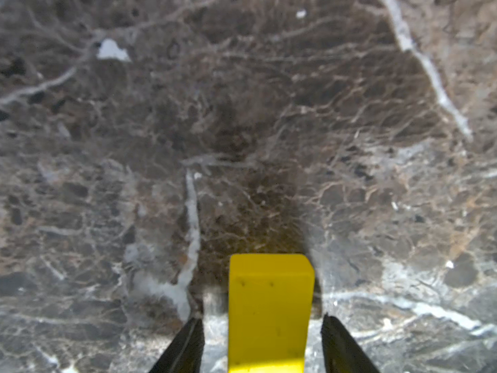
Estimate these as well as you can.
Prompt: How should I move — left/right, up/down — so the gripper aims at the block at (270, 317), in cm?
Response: right 0.4, up 1.7

